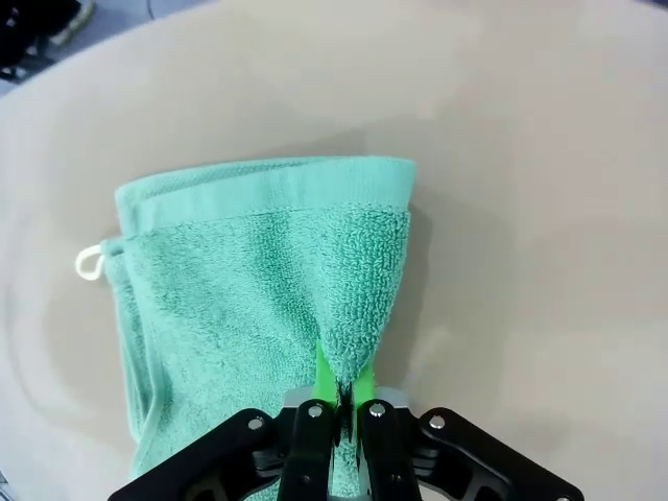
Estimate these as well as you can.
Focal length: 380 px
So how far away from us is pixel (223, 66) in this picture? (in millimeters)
175 millimeters
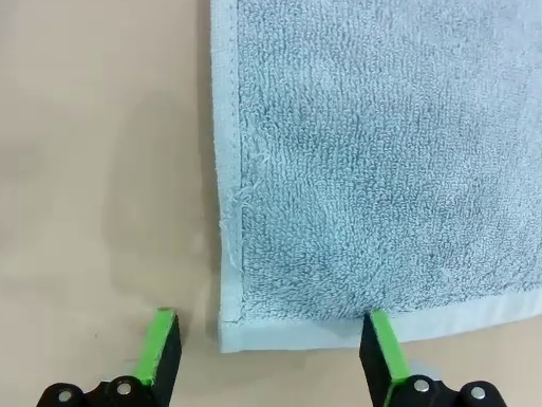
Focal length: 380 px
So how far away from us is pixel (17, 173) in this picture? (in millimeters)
116 millimeters
